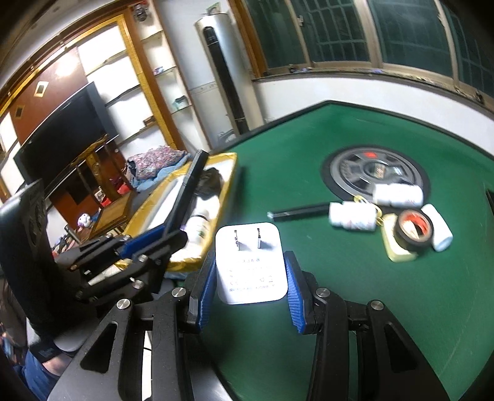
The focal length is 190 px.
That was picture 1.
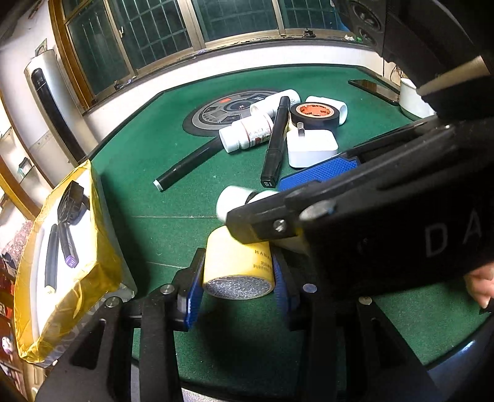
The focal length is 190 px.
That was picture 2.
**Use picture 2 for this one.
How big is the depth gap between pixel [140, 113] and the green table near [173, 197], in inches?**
around 12.7 in

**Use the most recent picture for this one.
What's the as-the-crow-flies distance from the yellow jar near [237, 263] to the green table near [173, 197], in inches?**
around 5.1 in

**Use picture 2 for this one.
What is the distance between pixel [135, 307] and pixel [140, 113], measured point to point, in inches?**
around 24.7 in

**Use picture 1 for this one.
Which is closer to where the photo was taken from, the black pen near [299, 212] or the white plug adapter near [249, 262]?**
the white plug adapter

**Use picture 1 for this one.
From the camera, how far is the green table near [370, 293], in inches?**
around 5.9 in

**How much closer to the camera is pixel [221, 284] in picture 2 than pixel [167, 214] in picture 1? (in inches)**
9.3 in

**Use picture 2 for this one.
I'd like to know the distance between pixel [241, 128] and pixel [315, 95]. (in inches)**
around 9.0 in

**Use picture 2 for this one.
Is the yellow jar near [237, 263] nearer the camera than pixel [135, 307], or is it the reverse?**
pixel [135, 307]

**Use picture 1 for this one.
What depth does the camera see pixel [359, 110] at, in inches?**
around 20.5 in

